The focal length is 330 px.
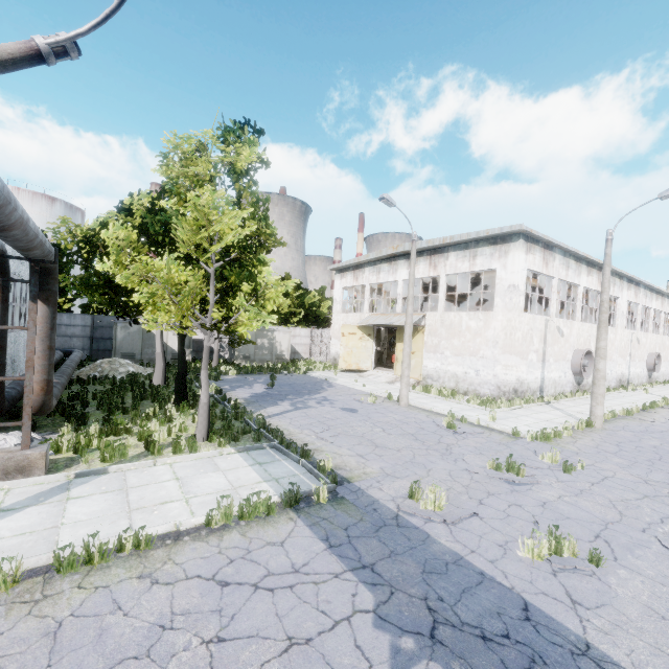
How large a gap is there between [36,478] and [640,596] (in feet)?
36.5

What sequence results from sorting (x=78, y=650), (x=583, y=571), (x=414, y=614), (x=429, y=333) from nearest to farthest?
(x=78, y=650) < (x=414, y=614) < (x=583, y=571) < (x=429, y=333)

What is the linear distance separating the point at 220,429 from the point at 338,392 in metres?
10.0

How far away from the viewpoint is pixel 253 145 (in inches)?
391

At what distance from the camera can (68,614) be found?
13.4 feet

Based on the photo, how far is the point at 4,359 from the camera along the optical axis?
27.9 feet

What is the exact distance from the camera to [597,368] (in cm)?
1514

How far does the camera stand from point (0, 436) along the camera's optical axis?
8.27 meters

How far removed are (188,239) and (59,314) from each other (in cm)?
2304

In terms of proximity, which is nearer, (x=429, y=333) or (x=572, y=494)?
(x=572, y=494)

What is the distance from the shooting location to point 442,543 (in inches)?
235

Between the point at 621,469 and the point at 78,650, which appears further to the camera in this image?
the point at 621,469

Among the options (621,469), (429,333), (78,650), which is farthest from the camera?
(429,333)

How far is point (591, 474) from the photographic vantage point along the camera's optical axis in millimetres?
9625

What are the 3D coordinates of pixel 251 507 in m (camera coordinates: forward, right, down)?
(6.27, -1.56, 3.24)

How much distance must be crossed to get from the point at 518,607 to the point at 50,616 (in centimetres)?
601

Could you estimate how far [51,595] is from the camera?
4.34 meters

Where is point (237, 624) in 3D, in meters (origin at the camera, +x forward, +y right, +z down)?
(4.09, -1.18, 3.54)

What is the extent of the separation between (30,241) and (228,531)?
20.5ft

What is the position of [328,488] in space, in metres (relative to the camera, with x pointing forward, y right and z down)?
(7.55, -0.13, 3.48)

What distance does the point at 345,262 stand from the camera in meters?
31.9

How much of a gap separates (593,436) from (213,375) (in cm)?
1992
